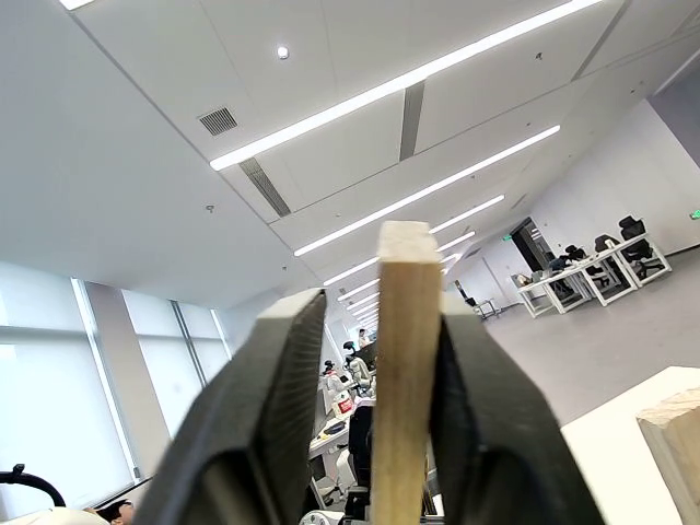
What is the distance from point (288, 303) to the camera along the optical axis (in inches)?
3.31

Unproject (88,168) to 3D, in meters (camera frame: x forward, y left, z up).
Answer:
(1.808, 1.506, 0.596)

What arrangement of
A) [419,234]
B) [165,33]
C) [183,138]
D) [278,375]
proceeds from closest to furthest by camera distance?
[278,375] < [419,234] < [165,33] < [183,138]

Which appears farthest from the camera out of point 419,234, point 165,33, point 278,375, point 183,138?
point 183,138

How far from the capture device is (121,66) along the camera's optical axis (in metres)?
1.443

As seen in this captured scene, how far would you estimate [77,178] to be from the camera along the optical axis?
72.22 inches

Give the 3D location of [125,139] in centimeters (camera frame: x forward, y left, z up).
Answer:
(175.0, 125.8, 73.1)

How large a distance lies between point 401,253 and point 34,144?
229.5cm

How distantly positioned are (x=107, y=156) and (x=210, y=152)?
0.518 m

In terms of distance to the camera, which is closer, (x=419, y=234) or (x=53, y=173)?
(x=419, y=234)

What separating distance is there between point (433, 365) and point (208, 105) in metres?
2.098

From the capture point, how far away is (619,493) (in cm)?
43.4

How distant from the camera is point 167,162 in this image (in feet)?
6.460

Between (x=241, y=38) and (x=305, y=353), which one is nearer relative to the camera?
(x=305, y=353)

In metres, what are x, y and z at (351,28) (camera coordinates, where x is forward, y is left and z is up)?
(1.718, 0.065, 1.288)

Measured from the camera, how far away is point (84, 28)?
1.268 meters

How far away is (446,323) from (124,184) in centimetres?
247.1

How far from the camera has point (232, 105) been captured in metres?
1.811

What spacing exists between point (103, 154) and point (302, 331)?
2285 millimetres

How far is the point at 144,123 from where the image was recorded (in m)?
1.720

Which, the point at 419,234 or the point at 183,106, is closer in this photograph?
the point at 419,234

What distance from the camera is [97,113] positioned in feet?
5.192

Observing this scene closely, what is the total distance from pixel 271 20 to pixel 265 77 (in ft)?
0.894
